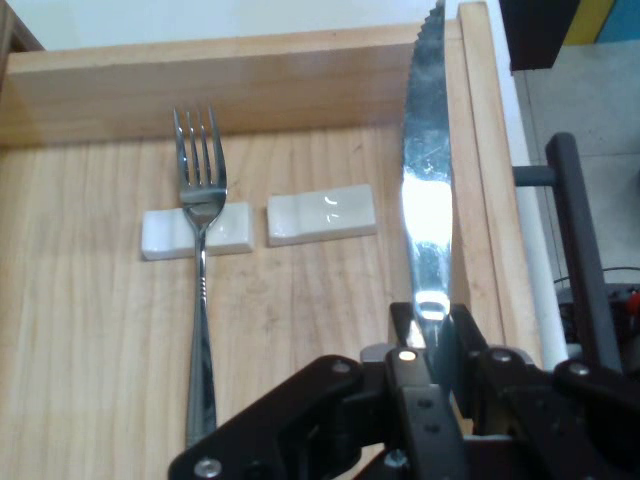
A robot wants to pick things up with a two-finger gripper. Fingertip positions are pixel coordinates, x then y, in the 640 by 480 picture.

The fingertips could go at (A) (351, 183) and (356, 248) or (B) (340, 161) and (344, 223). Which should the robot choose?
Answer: A

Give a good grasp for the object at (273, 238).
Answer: [[316, 184], [325, 254]]

